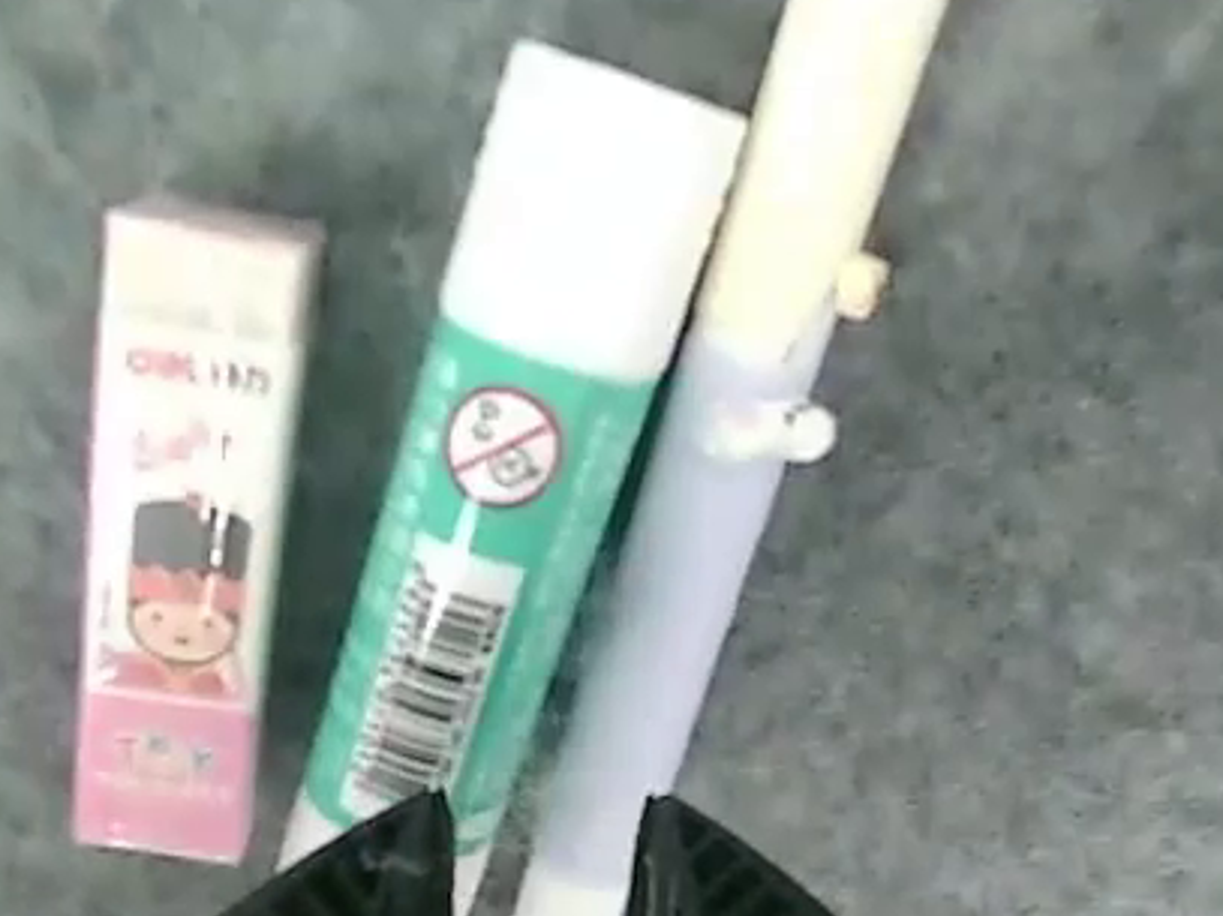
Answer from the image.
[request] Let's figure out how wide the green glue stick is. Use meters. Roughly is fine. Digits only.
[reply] 0.02
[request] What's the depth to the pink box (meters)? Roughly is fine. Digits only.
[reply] 0.12
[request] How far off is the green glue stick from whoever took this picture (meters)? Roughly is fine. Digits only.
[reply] 0.12
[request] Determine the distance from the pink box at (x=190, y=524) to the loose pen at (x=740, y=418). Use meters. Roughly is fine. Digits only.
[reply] 0.05
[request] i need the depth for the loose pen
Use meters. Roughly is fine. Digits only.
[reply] 0.12
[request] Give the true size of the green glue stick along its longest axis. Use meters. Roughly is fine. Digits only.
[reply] 0.07
